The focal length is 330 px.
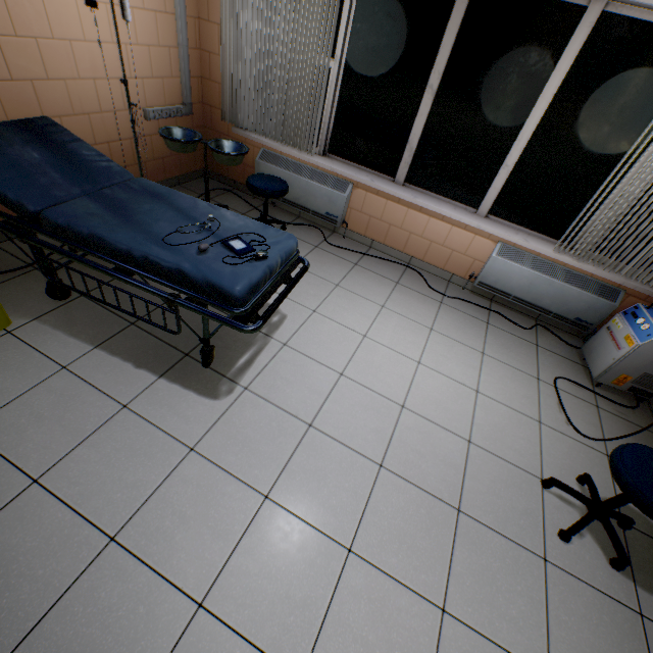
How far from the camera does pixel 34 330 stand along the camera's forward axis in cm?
219

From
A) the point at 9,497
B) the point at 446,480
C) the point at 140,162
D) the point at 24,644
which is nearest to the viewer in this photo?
the point at 24,644

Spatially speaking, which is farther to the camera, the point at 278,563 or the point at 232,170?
the point at 232,170

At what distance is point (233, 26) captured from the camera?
3188mm

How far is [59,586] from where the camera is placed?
1.35 meters

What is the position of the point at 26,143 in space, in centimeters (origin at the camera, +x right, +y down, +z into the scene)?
(-186, -113, 202)

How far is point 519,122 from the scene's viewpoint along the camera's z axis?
9.45ft

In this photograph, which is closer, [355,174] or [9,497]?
[9,497]

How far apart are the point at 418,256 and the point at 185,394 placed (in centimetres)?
288

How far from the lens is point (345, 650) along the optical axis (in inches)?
54.6

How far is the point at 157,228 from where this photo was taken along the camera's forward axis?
1905 mm

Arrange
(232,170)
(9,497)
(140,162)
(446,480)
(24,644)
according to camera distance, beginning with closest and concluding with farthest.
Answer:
(24,644) → (9,497) → (446,480) → (140,162) → (232,170)

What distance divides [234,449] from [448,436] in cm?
143

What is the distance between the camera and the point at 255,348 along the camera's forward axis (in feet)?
8.11

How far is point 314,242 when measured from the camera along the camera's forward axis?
3.79 m

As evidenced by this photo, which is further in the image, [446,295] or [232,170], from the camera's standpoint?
[232,170]

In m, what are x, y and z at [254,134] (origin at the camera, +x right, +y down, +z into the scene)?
(-0.84, -2.25, 3.81)

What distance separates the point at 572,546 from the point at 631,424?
144 centimetres

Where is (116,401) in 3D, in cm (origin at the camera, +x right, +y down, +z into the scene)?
(-126, 45, 196)

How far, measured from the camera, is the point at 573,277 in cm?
314

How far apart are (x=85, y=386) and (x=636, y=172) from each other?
424 cm

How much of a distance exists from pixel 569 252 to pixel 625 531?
88.9 inches

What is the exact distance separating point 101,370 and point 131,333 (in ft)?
1.15
